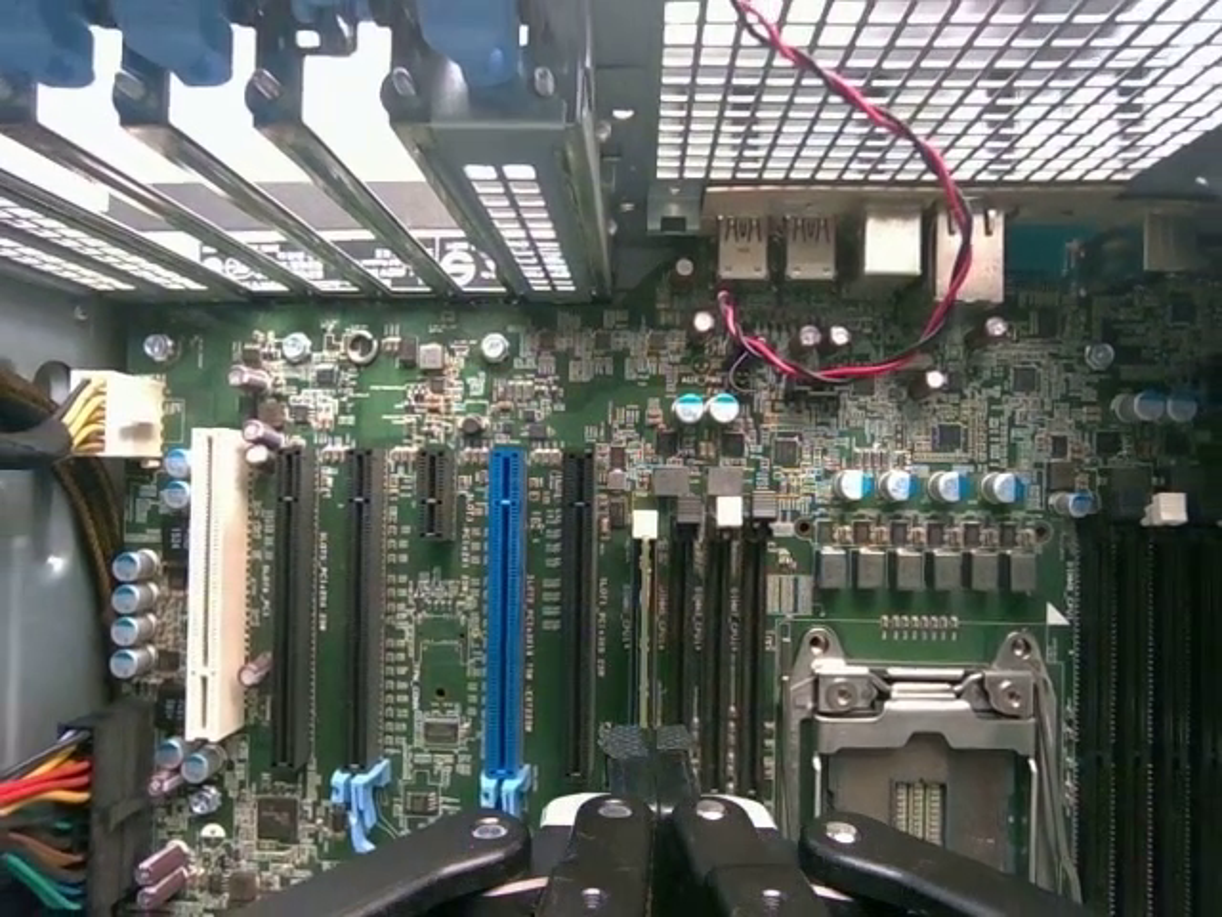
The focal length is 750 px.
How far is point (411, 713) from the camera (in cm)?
22.0
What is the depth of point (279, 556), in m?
0.212
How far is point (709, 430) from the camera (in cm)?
21.8
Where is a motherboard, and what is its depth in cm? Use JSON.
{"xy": [520, 533], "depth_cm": 21.3}
